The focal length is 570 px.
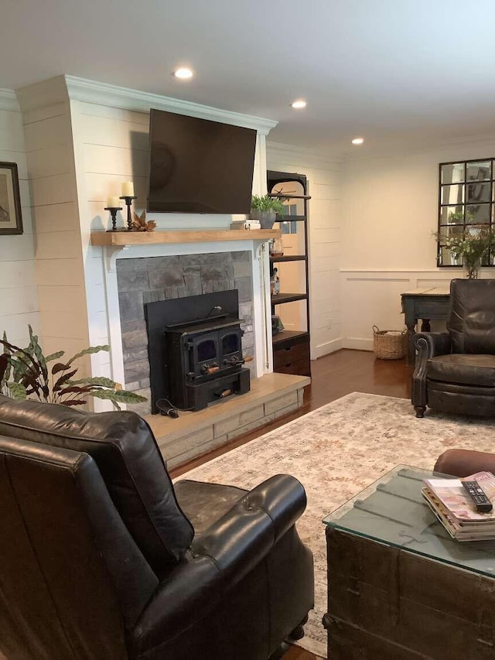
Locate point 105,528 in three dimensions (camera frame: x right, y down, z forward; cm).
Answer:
(-32, 45, 127)

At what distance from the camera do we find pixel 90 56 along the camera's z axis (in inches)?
116

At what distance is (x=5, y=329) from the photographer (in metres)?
3.62

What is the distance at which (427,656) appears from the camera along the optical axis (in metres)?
1.69

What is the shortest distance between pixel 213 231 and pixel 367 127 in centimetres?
207

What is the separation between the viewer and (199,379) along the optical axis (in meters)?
4.09

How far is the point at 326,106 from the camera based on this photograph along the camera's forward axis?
14.1 ft

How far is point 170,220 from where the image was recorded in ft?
13.5

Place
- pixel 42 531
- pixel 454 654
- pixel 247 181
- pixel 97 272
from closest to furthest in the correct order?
pixel 42 531 < pixel 454 654 < pixel 97 272 < pixel 247 181

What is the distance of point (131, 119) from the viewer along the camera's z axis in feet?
12.4

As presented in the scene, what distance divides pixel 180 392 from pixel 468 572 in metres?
2.69

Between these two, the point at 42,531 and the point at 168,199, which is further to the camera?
the point at 168,199

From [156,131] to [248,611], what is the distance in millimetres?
2959

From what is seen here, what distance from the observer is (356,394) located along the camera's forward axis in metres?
5.11

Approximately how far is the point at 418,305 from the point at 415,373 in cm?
180

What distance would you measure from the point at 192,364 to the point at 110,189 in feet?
4.29

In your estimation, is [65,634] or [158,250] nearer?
[65,634]

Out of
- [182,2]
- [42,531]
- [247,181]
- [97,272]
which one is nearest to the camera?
[42,531]

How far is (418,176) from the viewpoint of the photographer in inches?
256

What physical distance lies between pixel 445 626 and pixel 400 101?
3.73 m

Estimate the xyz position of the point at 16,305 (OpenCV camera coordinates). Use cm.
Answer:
(-150, -16, 369)

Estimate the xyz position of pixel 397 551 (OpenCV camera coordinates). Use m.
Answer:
(0.46, 0.68, 1.75)

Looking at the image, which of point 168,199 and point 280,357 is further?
point 280,357
